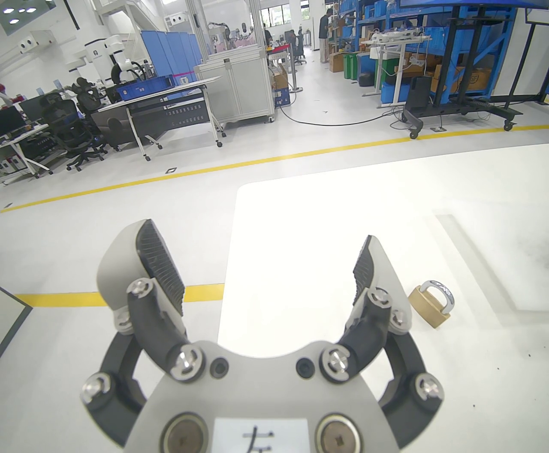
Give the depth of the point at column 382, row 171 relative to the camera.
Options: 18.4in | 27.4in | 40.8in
18.4in
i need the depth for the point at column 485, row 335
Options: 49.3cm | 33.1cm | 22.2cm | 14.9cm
22.2cm
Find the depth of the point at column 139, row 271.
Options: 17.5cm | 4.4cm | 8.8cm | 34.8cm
8.8cm
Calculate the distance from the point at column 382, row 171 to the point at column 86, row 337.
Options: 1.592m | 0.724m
1.592m
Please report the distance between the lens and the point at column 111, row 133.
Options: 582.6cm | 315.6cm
315.6cm
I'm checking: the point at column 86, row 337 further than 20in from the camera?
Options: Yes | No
Yes
